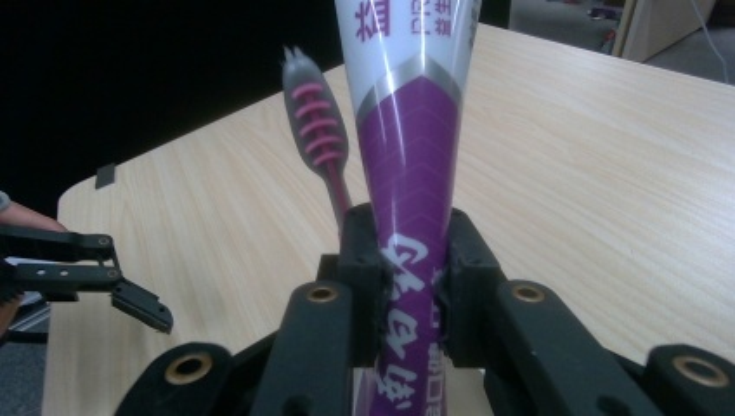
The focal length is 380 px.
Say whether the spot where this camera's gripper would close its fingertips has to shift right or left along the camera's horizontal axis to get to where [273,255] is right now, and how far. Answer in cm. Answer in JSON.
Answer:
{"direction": "left", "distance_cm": 8.3}

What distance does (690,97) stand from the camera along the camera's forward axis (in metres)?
0.343

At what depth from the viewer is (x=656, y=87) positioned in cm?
36.3

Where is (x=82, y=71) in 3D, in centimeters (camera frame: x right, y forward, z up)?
(-35.9, 47.1, 17.1)

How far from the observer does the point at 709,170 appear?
0.917 feet

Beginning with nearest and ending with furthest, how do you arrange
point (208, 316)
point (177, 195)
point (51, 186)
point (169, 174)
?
point (208, 316)
point (177, 195)
point (169, 174)
point (51, 186)

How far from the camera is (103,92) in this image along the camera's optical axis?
0.493 meters

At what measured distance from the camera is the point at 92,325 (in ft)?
0.929

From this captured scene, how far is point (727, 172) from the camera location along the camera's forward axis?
0.902ft

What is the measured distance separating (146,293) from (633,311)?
28.8 cm

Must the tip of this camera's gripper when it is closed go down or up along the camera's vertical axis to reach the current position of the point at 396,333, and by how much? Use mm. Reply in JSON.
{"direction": "down", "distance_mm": 21}

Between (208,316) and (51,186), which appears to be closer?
(208,316)

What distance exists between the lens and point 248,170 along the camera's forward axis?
15.29 inches

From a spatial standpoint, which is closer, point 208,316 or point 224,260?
point 208,316

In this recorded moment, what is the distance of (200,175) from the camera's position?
15.69 inches

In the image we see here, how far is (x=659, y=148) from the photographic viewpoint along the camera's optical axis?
0.305 meters

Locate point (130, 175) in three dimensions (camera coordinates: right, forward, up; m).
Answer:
(-0.268, 0.426, 0.036)

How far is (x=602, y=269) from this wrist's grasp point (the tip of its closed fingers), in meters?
0.191

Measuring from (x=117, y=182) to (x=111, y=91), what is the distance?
0.160m

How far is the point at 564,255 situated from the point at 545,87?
0.738 ft

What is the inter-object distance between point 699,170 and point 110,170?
578 millimetres

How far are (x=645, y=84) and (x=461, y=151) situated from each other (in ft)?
0.668

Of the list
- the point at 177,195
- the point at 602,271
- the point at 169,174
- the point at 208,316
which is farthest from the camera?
the point at 169,174

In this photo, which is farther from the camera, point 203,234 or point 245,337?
point 203,234

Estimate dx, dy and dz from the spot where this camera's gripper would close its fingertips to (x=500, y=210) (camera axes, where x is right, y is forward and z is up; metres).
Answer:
(0.093, 0.175, 0.004)

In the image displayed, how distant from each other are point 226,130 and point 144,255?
0.618 ft

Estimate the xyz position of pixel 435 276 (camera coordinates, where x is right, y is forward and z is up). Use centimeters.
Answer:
(1.5, 8.0, -1.5)
